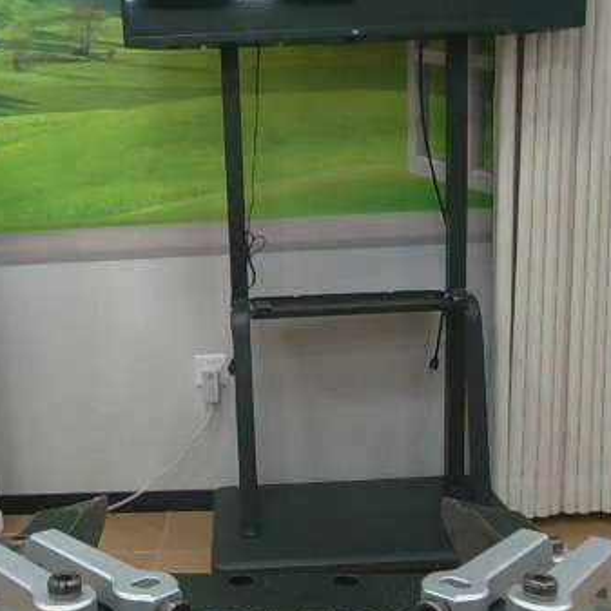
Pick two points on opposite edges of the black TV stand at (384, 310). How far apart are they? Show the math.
Physical size ≈ 55.5 cm
Edges: (230, 308), (479, 312)
Size in the image = √((479 - 230)² + (312 - 308)²) = 249 px
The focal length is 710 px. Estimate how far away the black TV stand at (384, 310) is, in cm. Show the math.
Distance = focal length × physical size / size in the image = 710 × 55.5 / 249 = 158.3 cm
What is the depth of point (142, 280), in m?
1.838
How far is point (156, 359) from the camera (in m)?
1.880
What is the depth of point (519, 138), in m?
1.614
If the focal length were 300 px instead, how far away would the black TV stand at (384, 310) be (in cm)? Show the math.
Distance = focal length × physical size / size in the image = 300 × 55.5 / 249 = 66.9 cm
